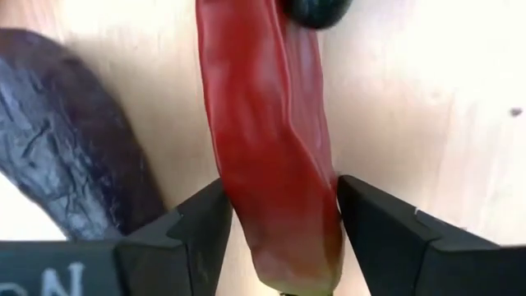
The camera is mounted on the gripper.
On the screen, which way vertically is the eggplant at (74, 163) from the red chili? Up or down?
Answer:
Down.
Can you say whether moving the gripper left would take it toward the red chili? Answer yes or no.
Answer:
Yes.
When the red chili is moved to the eggplant, does it go right or left in the photo?
Answer:
Left.
